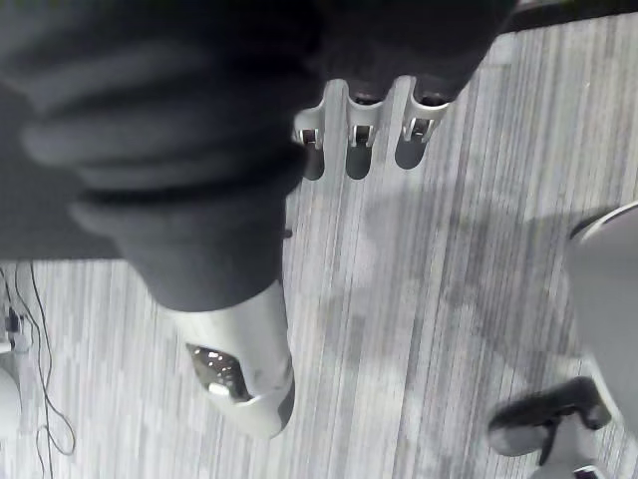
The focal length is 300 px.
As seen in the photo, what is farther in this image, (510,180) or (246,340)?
(510,180)

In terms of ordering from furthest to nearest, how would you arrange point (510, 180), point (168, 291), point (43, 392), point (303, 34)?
point (43, 392), point (510, 180), point (168, 291), point (303, 34)

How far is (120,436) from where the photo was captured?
1.041 m

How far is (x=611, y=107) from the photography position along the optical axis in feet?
1.523

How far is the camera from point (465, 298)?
560 mm

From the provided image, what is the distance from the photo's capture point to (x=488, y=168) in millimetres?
542

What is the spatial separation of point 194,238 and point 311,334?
0.672m

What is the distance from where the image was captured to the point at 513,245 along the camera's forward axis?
52.7 centimetres

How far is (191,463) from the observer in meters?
0.884

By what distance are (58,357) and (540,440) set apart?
162.7cm

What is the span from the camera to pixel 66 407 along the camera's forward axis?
120.8 cm

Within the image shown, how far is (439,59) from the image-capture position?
0.198 feet

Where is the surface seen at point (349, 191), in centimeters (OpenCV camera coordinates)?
(8.2, -13.1, 65.7)

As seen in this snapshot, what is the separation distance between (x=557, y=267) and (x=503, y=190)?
0.516ft

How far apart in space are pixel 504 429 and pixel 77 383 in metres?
1.439

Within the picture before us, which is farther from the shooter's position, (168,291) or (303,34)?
(168,291)

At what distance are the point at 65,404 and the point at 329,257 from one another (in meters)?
1.329

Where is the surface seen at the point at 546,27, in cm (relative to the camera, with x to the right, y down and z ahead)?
(39.6, -37.7, 49.4)

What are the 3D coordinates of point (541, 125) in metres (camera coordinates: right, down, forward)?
(0.390, -0.213, 0.506)

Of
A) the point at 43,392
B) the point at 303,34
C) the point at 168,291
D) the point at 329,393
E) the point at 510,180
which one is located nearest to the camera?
the point at 303,34

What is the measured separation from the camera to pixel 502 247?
0.534m

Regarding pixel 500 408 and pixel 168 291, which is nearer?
pixel 168 291

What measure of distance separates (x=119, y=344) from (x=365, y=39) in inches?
49.74
